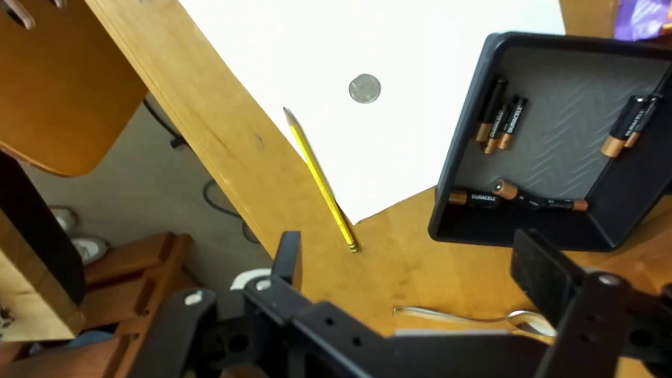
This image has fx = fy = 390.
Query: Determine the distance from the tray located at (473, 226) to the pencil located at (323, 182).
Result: 13.9 cm.
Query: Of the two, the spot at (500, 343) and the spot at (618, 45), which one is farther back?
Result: The spot at (618, 45).
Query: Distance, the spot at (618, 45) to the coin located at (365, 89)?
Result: 16.4 cm.
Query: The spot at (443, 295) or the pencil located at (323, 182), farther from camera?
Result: The spot at (443, 295).
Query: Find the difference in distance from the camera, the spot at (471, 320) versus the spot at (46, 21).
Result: 17.0 cm.
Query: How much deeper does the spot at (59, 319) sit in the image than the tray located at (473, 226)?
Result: 14.4 cm.
